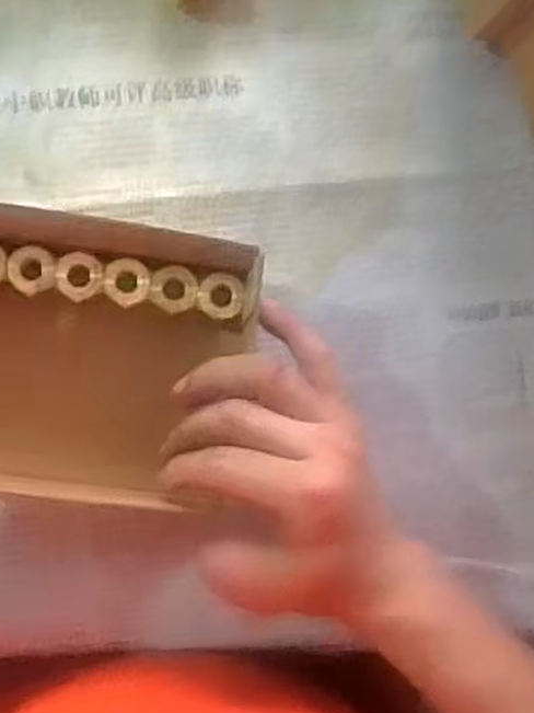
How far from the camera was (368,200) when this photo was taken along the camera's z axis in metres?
0.449

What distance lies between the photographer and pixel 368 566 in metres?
0.368

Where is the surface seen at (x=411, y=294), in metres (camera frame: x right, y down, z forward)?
(0.073, -0.030, 0.449)

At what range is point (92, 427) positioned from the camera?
422mm

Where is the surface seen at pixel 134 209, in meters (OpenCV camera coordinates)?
(-0.064, -0.069, 0.430)

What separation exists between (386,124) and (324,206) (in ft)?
0.176

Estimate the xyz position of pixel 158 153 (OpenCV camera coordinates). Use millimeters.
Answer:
(-54, -97, 438)

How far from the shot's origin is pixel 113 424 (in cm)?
42.3

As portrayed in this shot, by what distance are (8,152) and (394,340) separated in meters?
0.210

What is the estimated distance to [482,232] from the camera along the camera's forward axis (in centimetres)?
45.3

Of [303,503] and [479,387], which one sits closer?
[303,503]

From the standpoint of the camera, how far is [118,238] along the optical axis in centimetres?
40.6

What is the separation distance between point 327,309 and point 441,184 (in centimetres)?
8.6

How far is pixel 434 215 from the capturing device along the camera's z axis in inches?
17.80

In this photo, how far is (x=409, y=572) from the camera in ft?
1.276

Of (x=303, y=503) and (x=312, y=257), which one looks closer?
(x=303, y=503)

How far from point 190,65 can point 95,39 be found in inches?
1.87

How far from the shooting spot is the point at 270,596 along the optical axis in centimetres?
35.4

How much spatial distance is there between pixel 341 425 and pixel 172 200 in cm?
14.6

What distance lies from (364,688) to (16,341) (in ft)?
0.919
